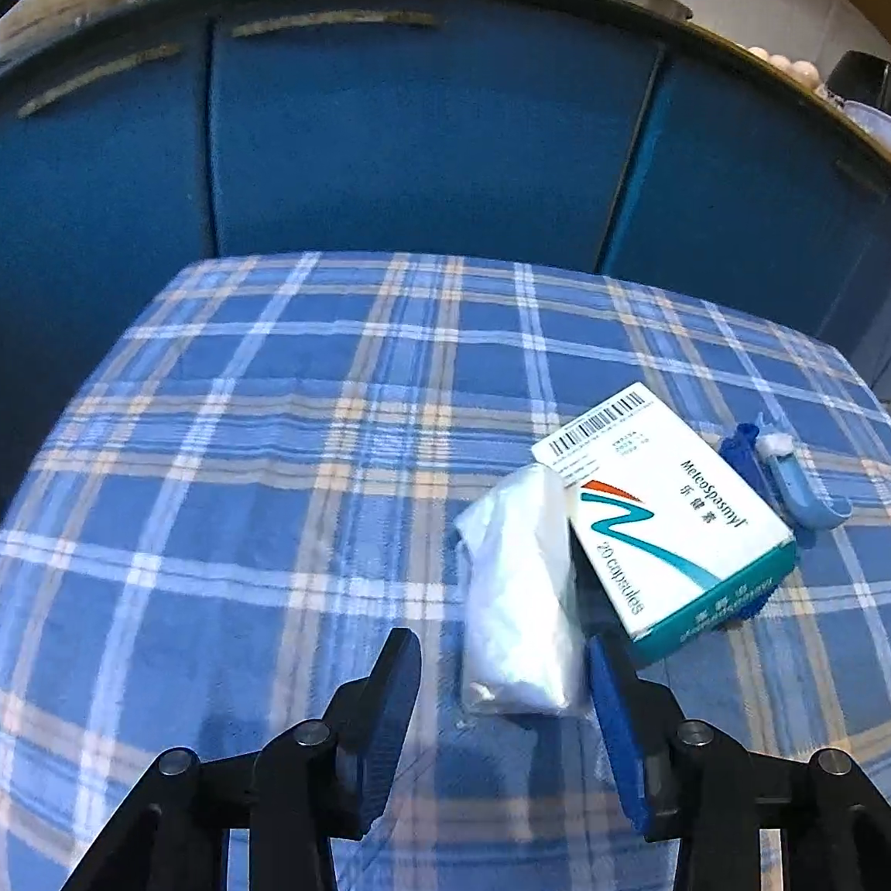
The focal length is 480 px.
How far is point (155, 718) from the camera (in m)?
0.106
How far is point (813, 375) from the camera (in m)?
0.306
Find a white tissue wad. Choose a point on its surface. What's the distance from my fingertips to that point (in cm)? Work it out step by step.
Where the fingertips would meet: at (507, 642), depth ≈ 13.1 cm
White tissue wad: at (521, 625), depth ≈ 12.0 cm
Forward = object depth − fingertip depth = 12.0 − 13.1 = -1.1 cm
Right of the fingertips ≈ 0.3 cm
Down from the fingertips ≈ -0.7 cm
Total distance = √(forward² + right² + down²) = √((-1.1)² + 0.3² + (-0.7)²) = 1.3 cm
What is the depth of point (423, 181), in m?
0.329
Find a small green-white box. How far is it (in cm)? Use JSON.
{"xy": [680, 545], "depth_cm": 12.2}
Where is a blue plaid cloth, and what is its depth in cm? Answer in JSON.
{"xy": [246, 496], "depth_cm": 16.0}
